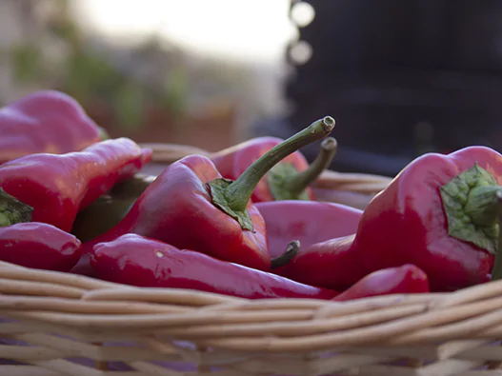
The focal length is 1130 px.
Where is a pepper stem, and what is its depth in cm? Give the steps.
Position in the image: (258, 169)
Endpoints: (219, 207), (330, 116)
Span in pixels = sqrt((330 - 219)^2 + (207 - 116)^2) = 144 px
Actual span ≈ 7.3 cm
Depth = focal length * actual span / span in pixels = 1130 * 7.3 / 144 = 57.3 cm
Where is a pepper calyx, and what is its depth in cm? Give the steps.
Position in the image: (460, 213)
Endpoints: (461, 172), (480, 247)
Span in pixels = sqrt((480 - 461)^2 + (247 - 172)^2) = 77 px
Actual span ≈ 3.6 cm
Depth = focal length * actual span / span in pixels = 1130 * 3.6 / 77 = 52.8 cm
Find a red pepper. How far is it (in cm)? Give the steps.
Position in the image: (208, 207)
Endpoints: (74, 269), (333, 125)
Span in pixels = sqrt((333 - 74)^2 + (269 - 125)^2) = 296 px
Actual span ≈ 14.7 cm
Depth = focal length * actual span / span in pixels = 1130 * 14.7 / 296 = 56.1 cm
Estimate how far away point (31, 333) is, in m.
0.476
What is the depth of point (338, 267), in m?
0.571
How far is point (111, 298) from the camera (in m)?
0.465
